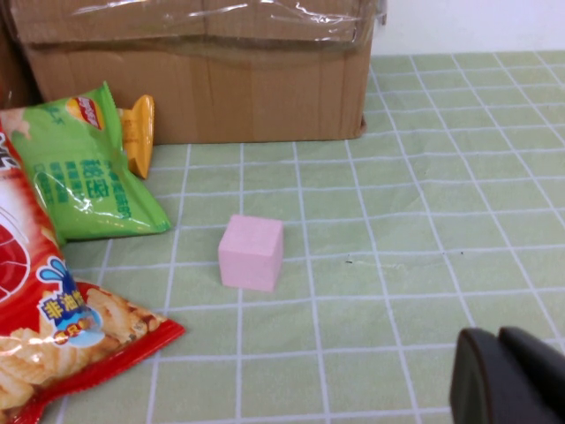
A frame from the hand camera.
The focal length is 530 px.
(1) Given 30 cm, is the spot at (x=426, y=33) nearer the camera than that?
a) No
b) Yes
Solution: a)
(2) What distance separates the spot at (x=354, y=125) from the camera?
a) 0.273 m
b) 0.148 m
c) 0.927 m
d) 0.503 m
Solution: d)
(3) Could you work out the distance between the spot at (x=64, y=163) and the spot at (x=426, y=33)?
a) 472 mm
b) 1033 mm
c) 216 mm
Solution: a)
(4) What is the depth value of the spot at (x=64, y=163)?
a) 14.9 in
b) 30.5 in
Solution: a)
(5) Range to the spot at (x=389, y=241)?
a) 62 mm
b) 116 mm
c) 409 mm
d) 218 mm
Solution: c)
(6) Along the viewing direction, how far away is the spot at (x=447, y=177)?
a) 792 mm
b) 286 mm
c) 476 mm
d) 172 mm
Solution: c)
